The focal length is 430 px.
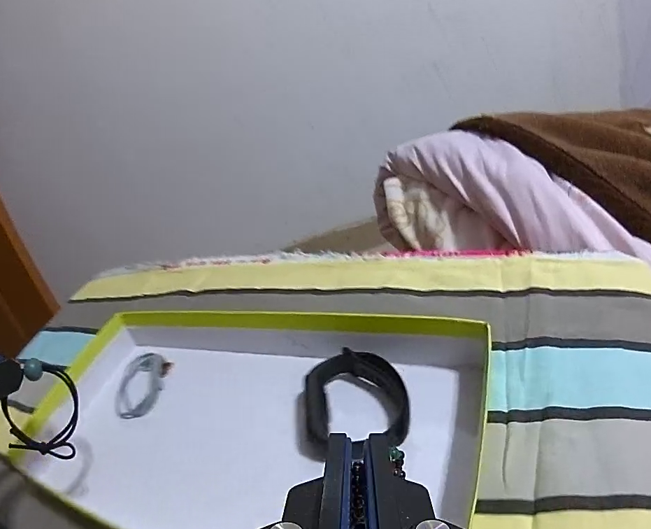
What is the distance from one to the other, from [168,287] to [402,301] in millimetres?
234

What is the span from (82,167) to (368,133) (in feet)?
2.853

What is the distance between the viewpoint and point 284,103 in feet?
3.871

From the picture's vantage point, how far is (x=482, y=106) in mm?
1284

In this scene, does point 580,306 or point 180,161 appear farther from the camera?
point 180,161

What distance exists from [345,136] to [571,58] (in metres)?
0.886

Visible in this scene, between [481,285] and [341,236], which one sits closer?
[481,285]

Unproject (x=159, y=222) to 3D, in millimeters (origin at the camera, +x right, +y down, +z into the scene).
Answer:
(-514, -142, 1267)

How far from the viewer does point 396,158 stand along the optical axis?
24.99 inches

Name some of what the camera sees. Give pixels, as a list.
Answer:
- thin pale grey bracelet (140, 391)
- thin black cord (59, 412)

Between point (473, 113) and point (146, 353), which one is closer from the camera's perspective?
point (146, 353)

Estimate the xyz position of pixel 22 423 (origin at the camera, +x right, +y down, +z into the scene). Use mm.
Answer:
(-267, 123, 286)

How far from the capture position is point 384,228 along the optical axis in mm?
710

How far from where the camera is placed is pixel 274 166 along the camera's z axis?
4.139 feet

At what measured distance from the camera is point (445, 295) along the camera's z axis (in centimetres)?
29.2

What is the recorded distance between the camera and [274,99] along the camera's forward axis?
1.170 metres

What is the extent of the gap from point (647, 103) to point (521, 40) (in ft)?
2.370

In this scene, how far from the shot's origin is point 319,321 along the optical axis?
10.10 inches
